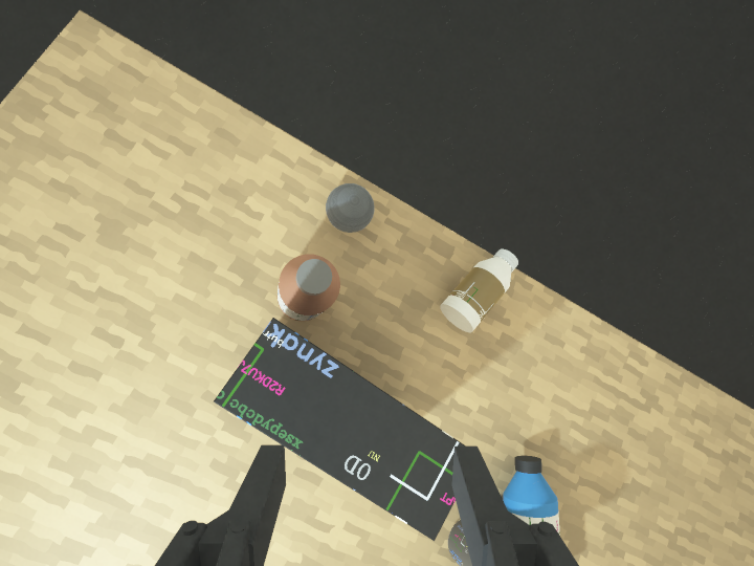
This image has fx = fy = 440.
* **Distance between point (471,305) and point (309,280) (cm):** 22
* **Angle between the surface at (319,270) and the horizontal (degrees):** 0
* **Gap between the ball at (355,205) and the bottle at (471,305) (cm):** 13
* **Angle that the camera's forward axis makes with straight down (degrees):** 16
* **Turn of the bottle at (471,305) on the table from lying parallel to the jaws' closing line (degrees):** 47
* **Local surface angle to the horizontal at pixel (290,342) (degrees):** 0
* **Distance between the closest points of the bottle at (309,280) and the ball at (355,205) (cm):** 6
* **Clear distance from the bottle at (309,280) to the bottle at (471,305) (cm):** 13
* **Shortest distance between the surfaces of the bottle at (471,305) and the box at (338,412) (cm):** 13
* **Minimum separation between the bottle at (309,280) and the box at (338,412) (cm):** 2
